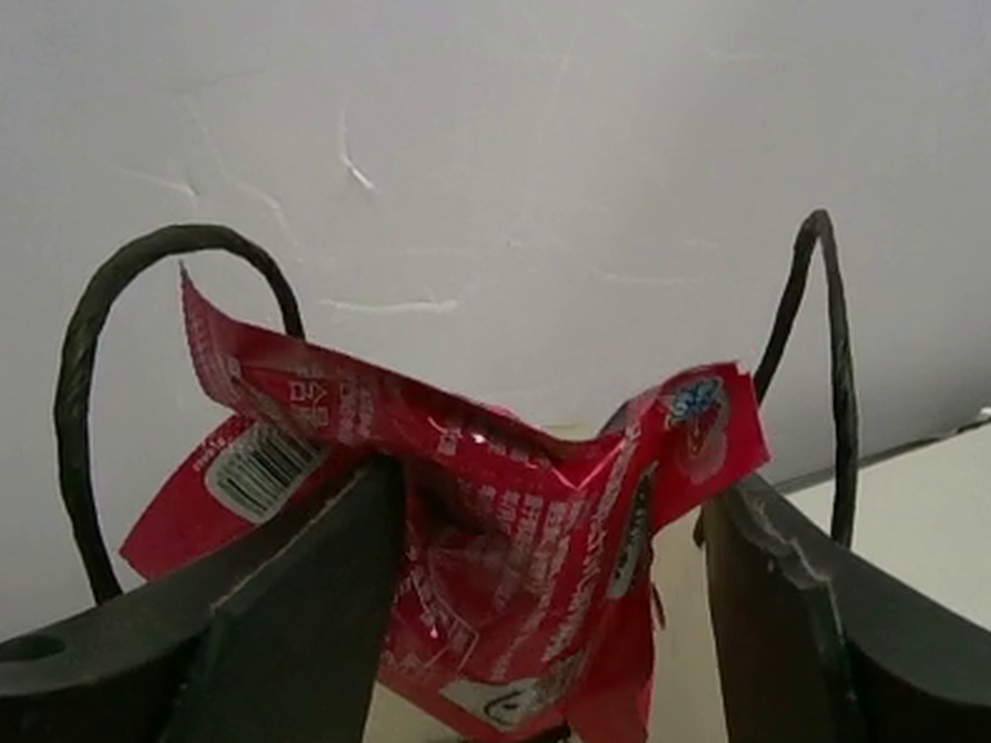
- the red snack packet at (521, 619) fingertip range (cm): 2.1
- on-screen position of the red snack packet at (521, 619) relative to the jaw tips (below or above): below
